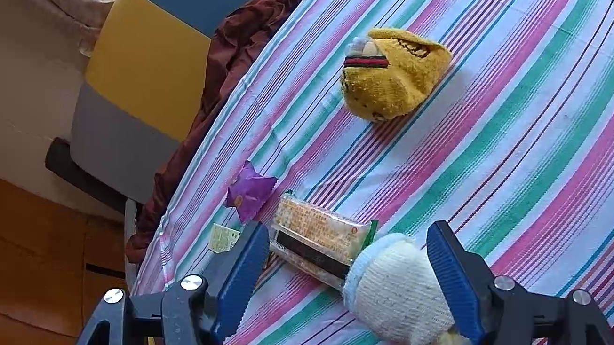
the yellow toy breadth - 6 cm
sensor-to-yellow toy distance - 18 cm
